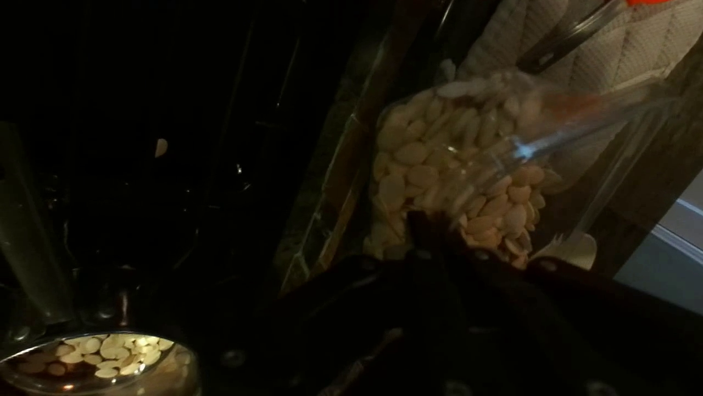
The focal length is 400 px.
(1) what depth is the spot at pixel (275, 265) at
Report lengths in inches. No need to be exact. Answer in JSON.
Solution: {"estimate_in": 21}
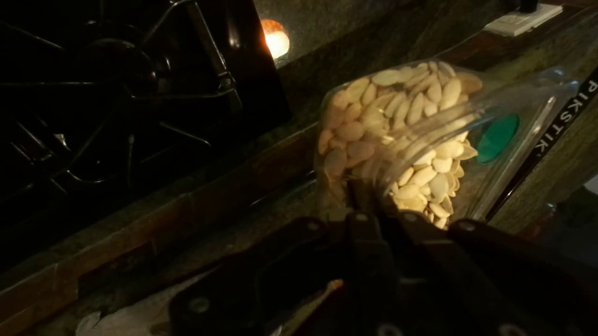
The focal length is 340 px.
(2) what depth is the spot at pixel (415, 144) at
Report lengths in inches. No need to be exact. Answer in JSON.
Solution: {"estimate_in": 6}
